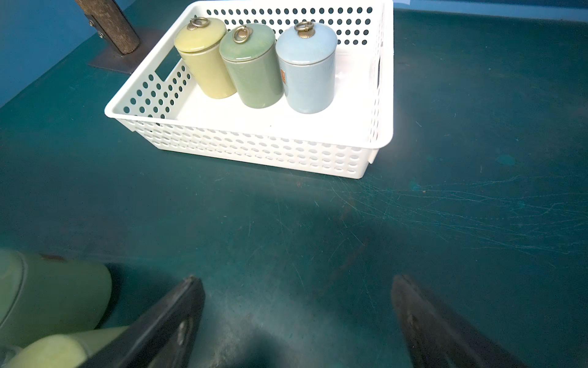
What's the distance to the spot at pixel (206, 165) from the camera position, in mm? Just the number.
311

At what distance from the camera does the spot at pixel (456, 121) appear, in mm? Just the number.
297

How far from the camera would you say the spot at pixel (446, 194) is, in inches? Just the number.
9.9

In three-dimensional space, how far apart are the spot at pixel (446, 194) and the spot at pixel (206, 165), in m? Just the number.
0.326

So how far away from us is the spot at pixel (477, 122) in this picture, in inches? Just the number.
11.6

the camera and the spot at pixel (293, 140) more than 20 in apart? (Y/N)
N

